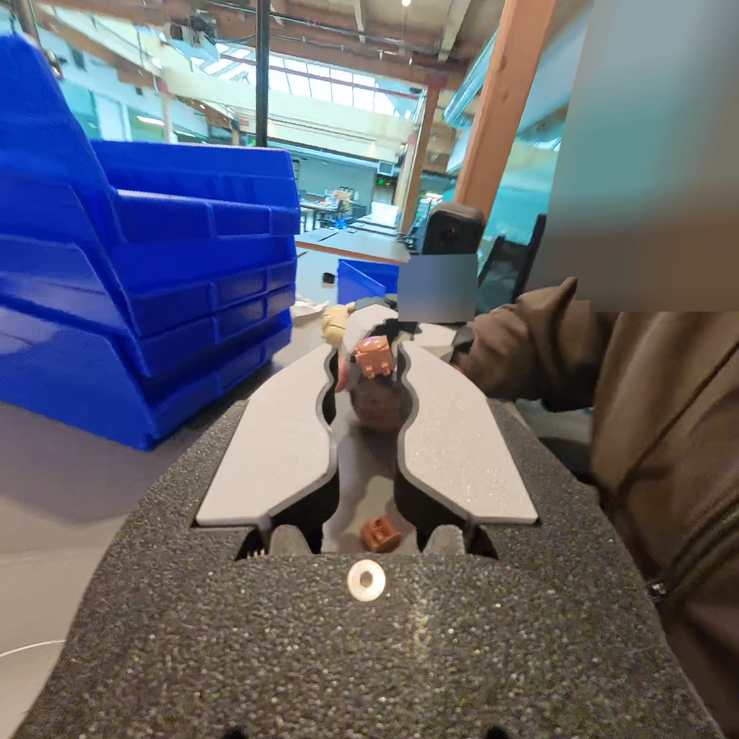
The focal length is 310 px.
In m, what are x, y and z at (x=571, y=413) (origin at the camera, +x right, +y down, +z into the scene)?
(0.385, 0.083, 0.591)

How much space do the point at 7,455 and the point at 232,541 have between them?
27.1 cm

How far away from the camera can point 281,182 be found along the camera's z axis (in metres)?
0.316

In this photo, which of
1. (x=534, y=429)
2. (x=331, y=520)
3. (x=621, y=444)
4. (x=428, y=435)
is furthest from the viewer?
(x=534, y=429)

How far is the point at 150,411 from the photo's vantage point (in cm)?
20.3

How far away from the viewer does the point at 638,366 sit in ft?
0.907

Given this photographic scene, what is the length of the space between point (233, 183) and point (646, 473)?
0.471m

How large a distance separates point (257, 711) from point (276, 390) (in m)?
0.071

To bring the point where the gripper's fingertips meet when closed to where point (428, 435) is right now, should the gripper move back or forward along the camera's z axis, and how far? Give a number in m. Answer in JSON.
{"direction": "back", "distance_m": 0.063}

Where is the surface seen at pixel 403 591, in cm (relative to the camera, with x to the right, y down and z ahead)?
(0.5, 3.5, 4.8)

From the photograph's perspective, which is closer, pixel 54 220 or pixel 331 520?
pixel 54 220

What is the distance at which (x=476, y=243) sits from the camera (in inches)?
9.66

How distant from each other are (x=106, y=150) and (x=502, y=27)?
180.5cm

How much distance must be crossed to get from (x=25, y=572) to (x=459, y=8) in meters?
5.566

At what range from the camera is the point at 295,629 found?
45mm

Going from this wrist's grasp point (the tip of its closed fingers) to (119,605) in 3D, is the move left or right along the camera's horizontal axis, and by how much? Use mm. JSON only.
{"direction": "left", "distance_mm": 40}

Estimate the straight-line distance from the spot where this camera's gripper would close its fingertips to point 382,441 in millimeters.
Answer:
174

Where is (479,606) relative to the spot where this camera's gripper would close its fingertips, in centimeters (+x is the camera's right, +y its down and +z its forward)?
(1.7, 4.6, -9.7)

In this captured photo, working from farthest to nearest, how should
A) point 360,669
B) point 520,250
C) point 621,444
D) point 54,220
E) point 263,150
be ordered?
1. point 520,250
2. point 263,150
3. point 621,444
4. point 54,220
5. point 360,669

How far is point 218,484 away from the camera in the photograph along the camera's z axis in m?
0.069

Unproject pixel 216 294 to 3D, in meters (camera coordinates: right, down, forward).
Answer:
(-0.113, -0.055, 0.229)

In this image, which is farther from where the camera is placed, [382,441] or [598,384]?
[598,384]

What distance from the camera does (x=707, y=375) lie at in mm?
225

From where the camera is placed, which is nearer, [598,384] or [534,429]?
[598,384]

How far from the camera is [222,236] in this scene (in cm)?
21.7

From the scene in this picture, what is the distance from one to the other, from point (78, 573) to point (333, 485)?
0.185 m

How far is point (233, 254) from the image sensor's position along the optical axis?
0.798 ft
